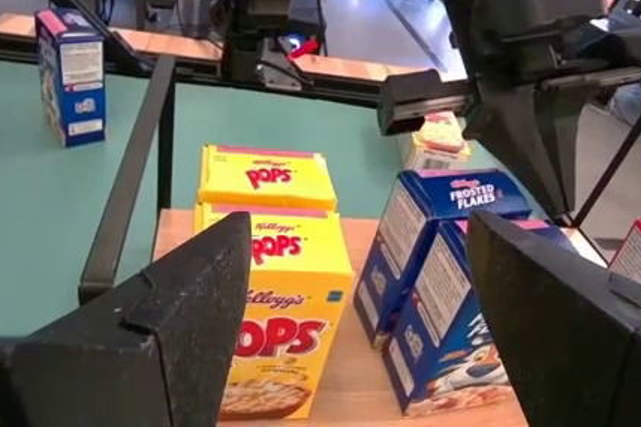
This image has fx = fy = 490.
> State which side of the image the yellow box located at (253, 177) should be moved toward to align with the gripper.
right
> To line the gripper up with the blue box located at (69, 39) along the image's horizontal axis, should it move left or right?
left
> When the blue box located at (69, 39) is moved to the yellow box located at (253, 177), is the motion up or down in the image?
down
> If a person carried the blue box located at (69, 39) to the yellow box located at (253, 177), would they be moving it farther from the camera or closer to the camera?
closer
